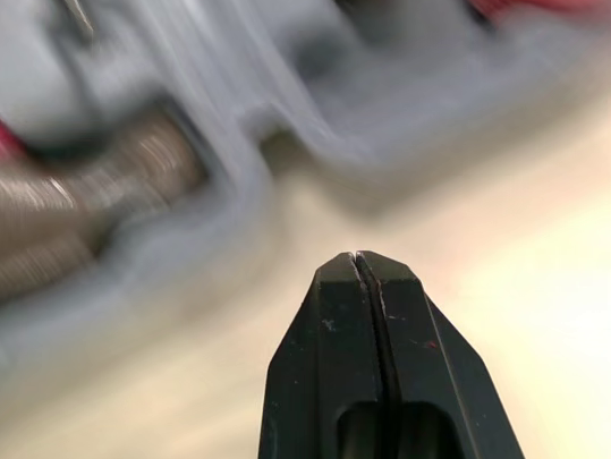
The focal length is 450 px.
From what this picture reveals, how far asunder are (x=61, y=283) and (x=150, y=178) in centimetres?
2.9

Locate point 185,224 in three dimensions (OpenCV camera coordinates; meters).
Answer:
(-0.025, -0.001, 0.095)

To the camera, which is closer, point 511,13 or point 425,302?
point 425,302

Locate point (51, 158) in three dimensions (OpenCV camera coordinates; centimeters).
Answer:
(-5.2, -1.5, 9.3)

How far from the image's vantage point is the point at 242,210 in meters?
0.10

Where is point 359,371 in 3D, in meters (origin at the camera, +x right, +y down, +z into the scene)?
(0.008, 0.020, 0.061)

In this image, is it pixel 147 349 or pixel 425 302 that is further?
pixel 147 349

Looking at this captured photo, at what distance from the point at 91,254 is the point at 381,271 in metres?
0.06

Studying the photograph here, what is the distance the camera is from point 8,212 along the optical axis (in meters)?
0.09

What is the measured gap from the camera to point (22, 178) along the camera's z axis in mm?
92

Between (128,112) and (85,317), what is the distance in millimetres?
44

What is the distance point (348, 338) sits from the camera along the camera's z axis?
66 millimetres

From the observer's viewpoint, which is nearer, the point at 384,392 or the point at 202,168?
the point at 384,392

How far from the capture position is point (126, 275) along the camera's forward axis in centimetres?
9.5

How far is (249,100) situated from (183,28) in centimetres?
1.9

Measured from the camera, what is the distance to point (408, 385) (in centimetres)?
5.9

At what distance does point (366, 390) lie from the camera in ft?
0.19

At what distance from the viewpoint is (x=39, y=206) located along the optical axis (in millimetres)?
93

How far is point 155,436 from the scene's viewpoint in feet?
0.33

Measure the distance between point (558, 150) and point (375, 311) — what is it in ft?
0.23
